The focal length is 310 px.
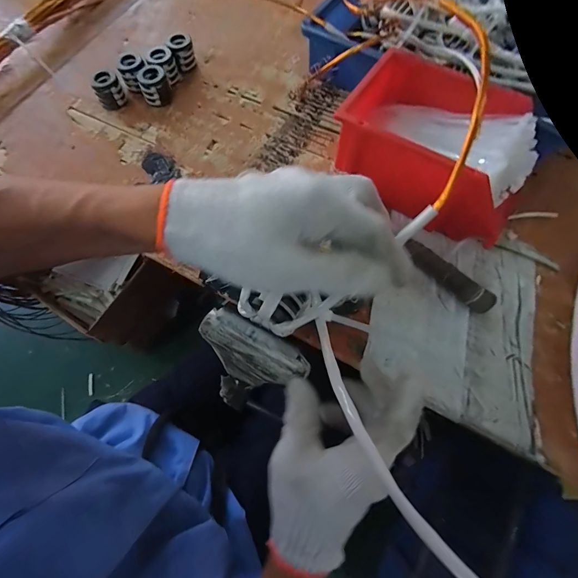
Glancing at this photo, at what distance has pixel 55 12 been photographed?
0.639m

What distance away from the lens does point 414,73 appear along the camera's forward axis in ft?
1.522

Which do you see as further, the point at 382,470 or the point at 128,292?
the point at 128,292

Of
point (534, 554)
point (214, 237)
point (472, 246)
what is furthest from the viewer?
point (534, 554)

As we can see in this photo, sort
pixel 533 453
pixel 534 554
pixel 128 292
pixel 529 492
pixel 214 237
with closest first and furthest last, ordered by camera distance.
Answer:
pixel 214 237 → pixel 533 453 → pixel 534 554 → pixel 529 492 → pixel 128 292

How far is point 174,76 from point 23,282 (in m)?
0.747

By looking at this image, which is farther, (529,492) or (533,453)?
(529,492)

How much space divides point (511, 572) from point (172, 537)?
0.599 m

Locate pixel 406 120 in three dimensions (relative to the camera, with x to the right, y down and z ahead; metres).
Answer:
(0.167, -0.244, 0.479)

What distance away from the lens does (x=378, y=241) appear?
8.03 inches

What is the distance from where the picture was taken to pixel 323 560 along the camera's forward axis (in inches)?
8.95

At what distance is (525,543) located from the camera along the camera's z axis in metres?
0.552

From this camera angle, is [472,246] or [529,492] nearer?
[472,246]

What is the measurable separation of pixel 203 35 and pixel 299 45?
0.206 m

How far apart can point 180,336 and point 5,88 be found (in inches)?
34.96

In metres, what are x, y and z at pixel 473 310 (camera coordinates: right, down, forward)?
(0.233, 0.029, 0.416)

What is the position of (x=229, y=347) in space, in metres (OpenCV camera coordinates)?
(-0.056, 0.055, 0.280)

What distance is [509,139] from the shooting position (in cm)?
41.2

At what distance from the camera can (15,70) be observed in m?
0.605

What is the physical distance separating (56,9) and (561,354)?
1079 mm

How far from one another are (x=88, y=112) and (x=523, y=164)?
70.2 centimetres

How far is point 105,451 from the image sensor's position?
314 mm

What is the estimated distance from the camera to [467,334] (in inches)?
16.26
